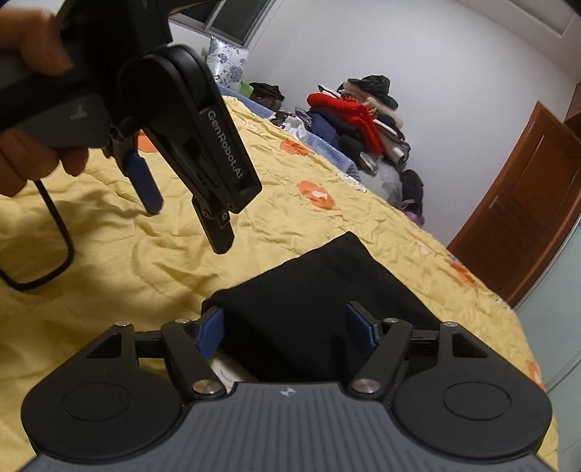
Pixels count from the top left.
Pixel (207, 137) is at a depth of 0.10 m.
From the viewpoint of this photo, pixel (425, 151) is 2.15 m away.
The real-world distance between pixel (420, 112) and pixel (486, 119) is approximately 0.66 m.
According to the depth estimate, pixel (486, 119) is 1.79 m from the camera.
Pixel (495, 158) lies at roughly 1.83 m from the camera.
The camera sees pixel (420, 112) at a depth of 2.09 m.
